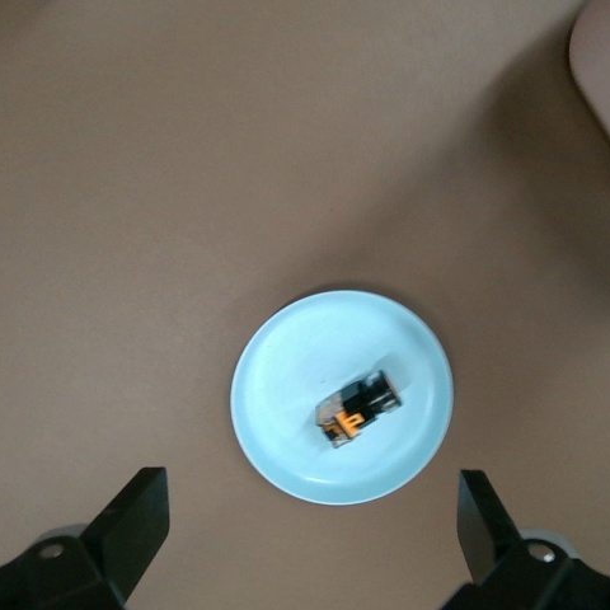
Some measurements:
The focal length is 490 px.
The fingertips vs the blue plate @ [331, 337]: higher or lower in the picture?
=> Lower.
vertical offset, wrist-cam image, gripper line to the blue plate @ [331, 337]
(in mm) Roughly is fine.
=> Up 18 millimetres.
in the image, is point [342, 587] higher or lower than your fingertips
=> Lower.
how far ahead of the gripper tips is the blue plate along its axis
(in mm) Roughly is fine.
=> Around 253 millimetres.
